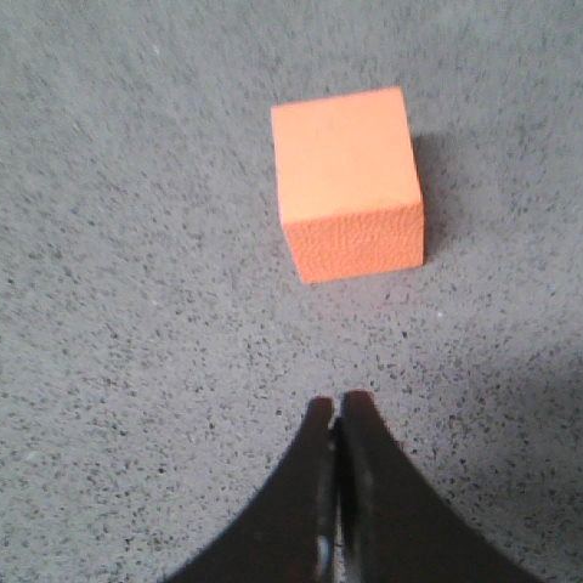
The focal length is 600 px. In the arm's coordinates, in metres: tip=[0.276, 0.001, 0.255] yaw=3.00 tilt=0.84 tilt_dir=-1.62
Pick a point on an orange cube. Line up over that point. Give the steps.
Orange cube: pixel (347, 182)
Going straight down, the gripper lands at: (393, 518)
Gap right in the picture ≈ -0.007 m
Gap up in the picture ≈ 0.123 m
Picture right, in the arm's axes = (cos(yaw), sin(yaw)) = (cos(3.00), sin(3.00)) = (-0.990, 0.141)
Picture up, in the arm's axes = (-sin(yaw), cos(yaw)) = (-0.141, -0.990)
Move = gap right × picture right + gap up × picture up = -0.007 × (-0.990, 0.141) + 0.123 × (-0.141, -0.990) = (-0.010, -0.123) m
Goal = tip + move = (0.276, 0.001) + (-0.010, -0.123) = (0.266, -0.122) m
Length of the move = √((-0.010)² + (-0.123)²) = 0.123 m
Already lined up (within 0.02 m)? 0.123 ≥ 0.02, so no
